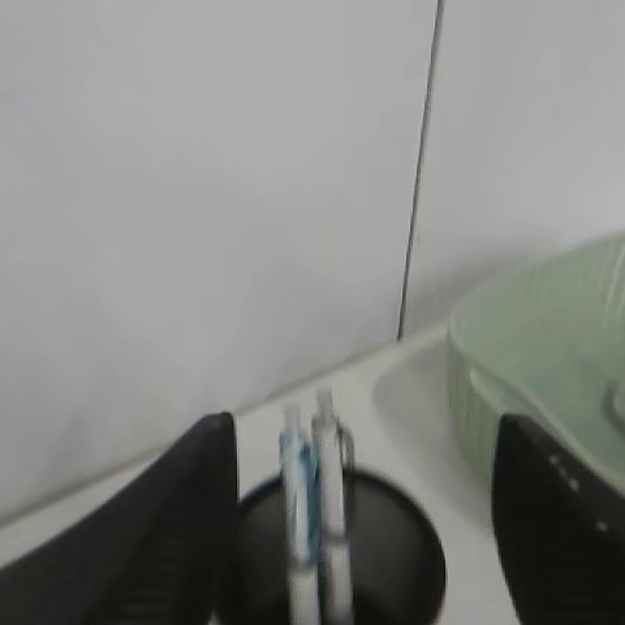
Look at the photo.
Query: Along the tool's pointing axis, how far past the tip is the sage-green basket at (546,339), in mm?
Result: 291mm
Query: Where's the sage-green basket at (546,339) relative to the claw, left or right?
Result: Right
